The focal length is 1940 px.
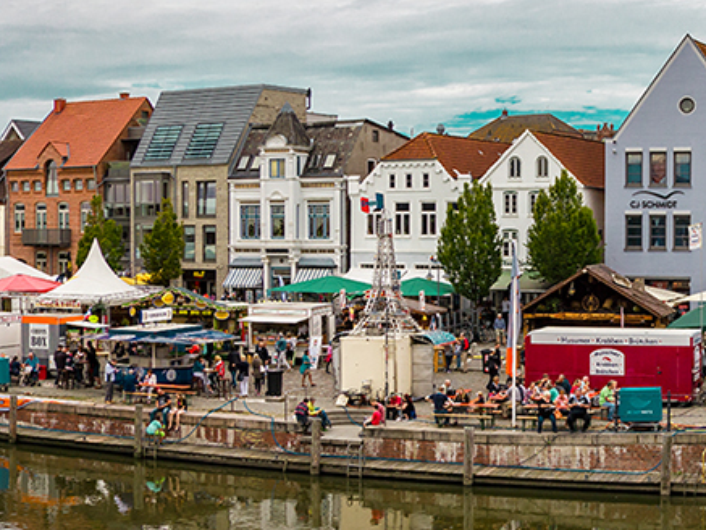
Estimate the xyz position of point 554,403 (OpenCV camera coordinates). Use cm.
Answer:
(364, 248, 3483)

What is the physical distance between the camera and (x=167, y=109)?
79179 millimetres

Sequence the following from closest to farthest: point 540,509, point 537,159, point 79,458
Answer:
point 540,509
point 79,458
point 537,159

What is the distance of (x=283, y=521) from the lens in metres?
32.5

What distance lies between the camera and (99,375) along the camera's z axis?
44.7 m

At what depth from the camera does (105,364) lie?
148 feet

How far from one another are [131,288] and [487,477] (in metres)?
17.5

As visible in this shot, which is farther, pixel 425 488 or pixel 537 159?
pixel 537 159

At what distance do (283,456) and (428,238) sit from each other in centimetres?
3066

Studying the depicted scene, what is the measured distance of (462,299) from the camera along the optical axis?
6322 centimetres

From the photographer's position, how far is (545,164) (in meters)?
63.1

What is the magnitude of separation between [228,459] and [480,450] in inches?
211

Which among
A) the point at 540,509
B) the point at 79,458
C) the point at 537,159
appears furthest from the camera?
the point at 537,159

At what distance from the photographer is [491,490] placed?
34254 mm

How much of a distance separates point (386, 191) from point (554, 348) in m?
30.0

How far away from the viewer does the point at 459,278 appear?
5897 cm

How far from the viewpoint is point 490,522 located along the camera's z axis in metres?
32.2

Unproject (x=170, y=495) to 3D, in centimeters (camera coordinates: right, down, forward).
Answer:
(-330, 417, 3530)

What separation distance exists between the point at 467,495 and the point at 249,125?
42160 mm

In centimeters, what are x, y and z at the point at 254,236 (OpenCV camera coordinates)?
(-360, -105, 7120)

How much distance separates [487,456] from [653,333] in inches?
197

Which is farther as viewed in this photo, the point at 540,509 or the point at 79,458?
the point at 79,458

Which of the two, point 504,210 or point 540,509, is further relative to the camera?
point 504,210
